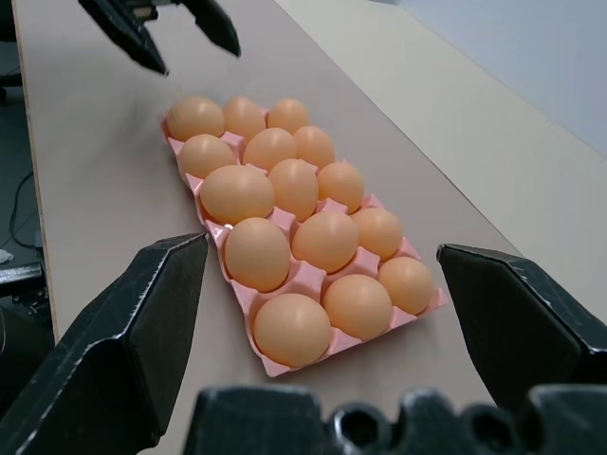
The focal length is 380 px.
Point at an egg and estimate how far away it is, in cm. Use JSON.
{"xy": [291, 326], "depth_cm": 19.5}
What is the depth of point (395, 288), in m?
0.24
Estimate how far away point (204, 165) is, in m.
0.27
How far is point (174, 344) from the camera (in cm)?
7.4
